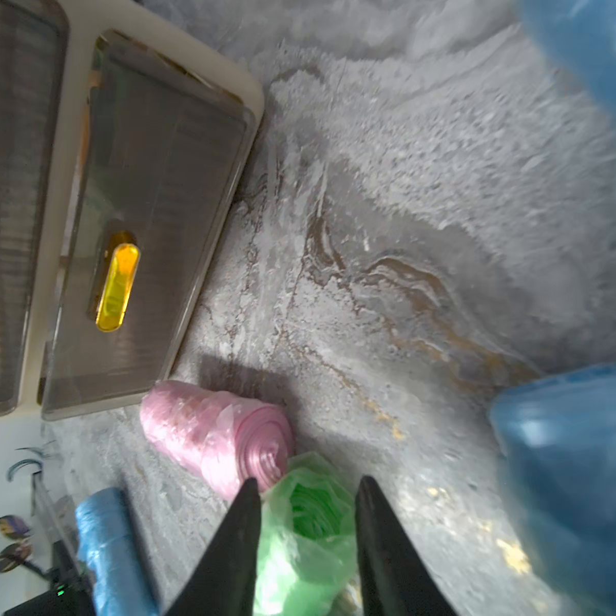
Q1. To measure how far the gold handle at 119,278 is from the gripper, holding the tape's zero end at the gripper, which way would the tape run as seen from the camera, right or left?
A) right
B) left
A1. B)

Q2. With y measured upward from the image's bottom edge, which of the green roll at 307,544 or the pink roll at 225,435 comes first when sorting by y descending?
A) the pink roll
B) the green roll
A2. A)

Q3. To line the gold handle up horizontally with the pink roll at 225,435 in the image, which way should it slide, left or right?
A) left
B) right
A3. B)

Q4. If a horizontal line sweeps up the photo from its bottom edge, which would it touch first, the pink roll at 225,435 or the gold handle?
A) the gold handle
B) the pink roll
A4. B)

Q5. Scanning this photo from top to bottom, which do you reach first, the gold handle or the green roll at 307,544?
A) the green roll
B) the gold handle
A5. B)

